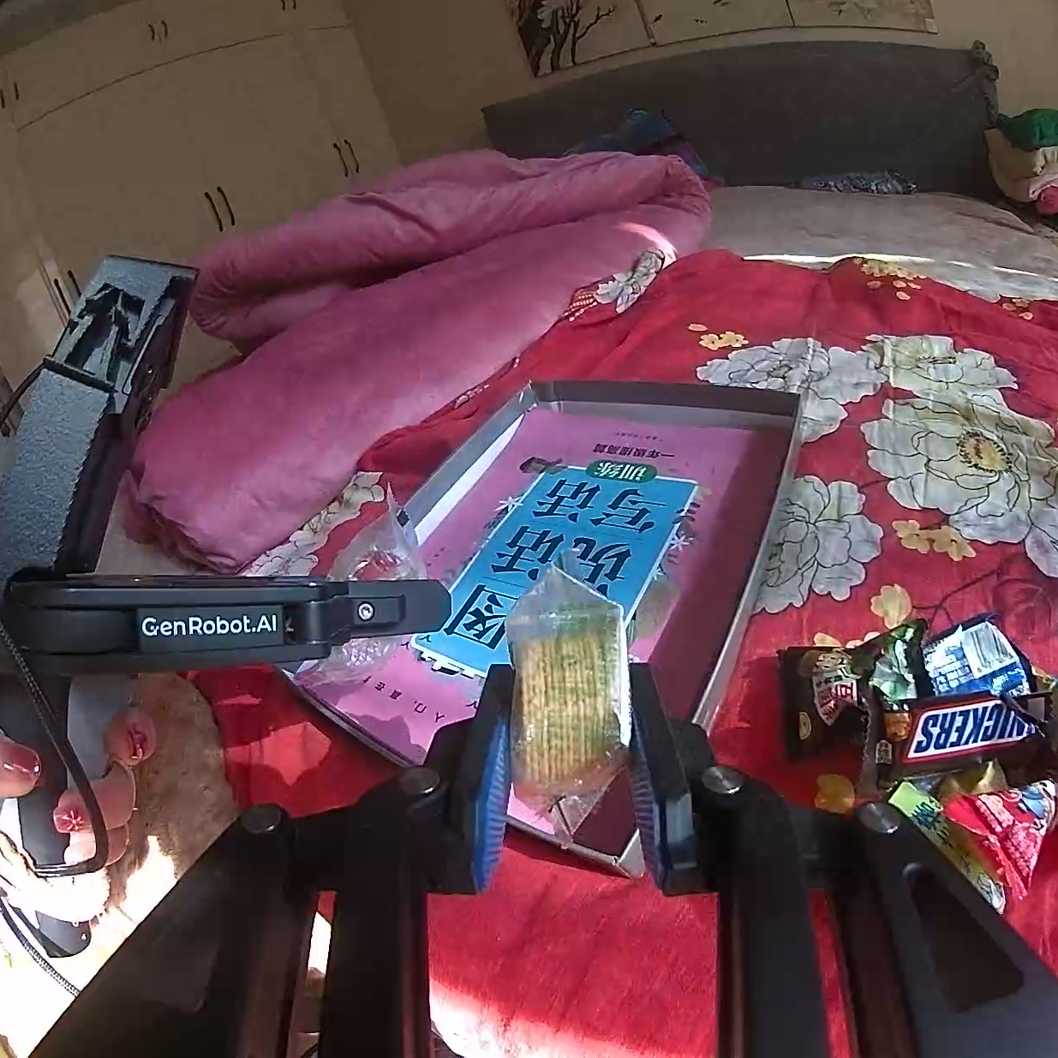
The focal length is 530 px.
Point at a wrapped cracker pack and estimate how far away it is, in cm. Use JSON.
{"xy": [570, 690], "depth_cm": 10.1}
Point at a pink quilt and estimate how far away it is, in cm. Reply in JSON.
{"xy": [408, 288], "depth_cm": 62.2}
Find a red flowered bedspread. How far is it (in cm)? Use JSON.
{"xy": [965, 425], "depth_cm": 29.0}
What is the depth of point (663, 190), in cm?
83.2
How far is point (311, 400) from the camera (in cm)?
42.6
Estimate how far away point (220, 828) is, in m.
0.223
